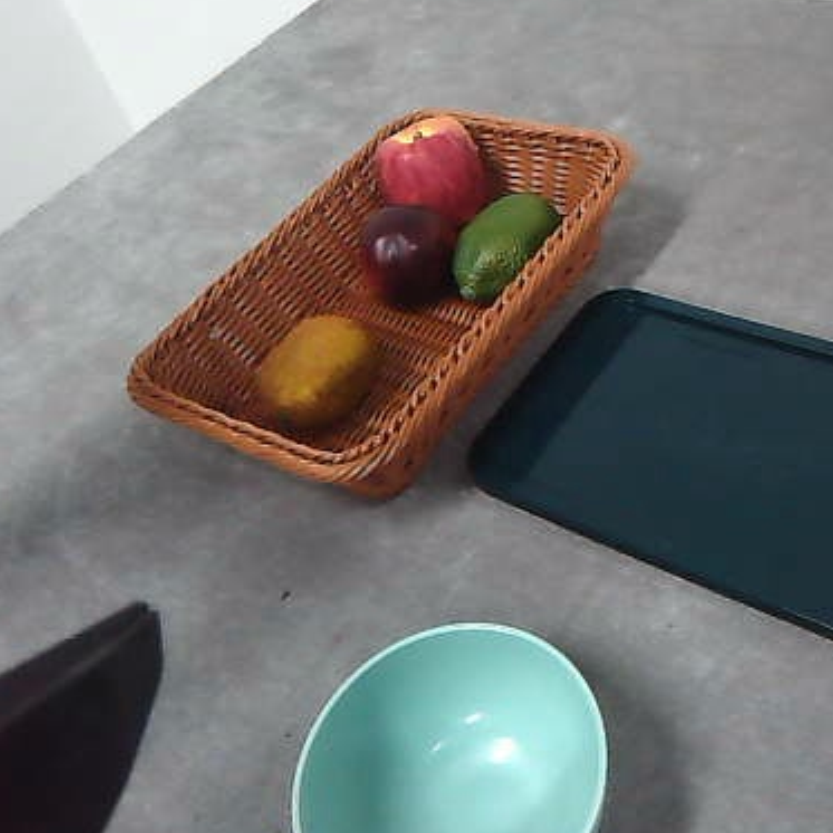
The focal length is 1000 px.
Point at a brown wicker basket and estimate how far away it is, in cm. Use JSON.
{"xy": [418, 394], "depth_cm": 50.8}
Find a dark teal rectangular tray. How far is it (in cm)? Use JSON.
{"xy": [820, 481], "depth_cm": 49.0}
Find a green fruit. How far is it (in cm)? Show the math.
Position in the image: (508, 231)
Opposite edges: (459, 290), (537, 195)
Span in pixels = √((537 - 459)² + (290 - 195)²) = 123 px
Physical span ≈ 7.4 cm
Depth = focal length · physical span / span in pixels = 1000 · 7.4 / 123 = 60.2 cm
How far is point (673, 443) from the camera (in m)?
0.526
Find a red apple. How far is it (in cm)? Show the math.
Position in the image: (429, 164)
Opposite edges: (380, 185), (481, 165)
Span in pixels = √((481 - 380)² + (185 - 165)²) = 103 px
Physical span ≈ 6.6 cm
Depth = focal length · physical span / span in pixels = 1000 · 6.6 / 103 = 64.1 cm
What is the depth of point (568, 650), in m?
0.462
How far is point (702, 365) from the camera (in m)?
0.560
